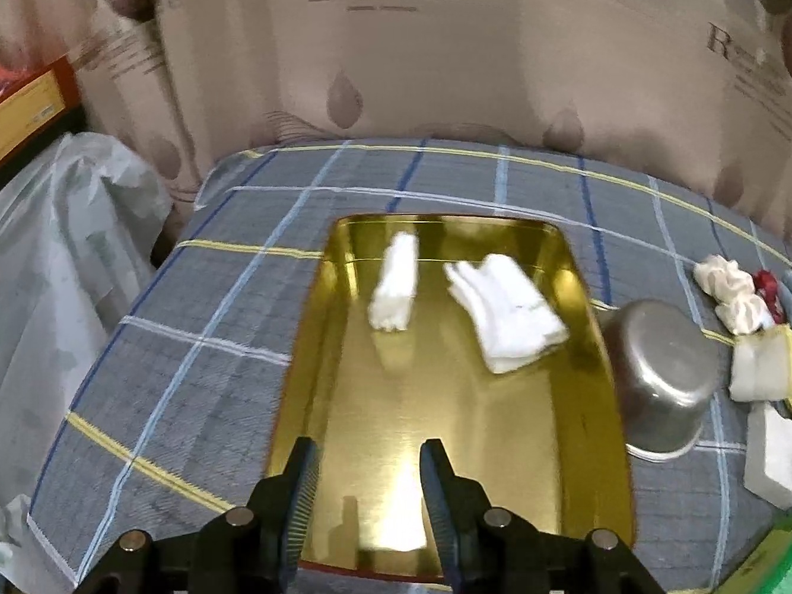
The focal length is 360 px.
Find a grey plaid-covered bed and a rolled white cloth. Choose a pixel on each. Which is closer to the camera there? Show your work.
Grey plaid-covered bed: pixel (196, 308), depth ≈ 29.5 cm
Rolled white cloth: pixel (395, 285), depth ≈ 22.7 cm
Compare the depths: 22.7 < 29.5
Closer to the camera: rolled white cloth
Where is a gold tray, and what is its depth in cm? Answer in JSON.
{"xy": [599, 358], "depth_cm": 17.7}
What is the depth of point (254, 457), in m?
0.21
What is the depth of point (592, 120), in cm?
31.0
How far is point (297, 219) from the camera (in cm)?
35.2
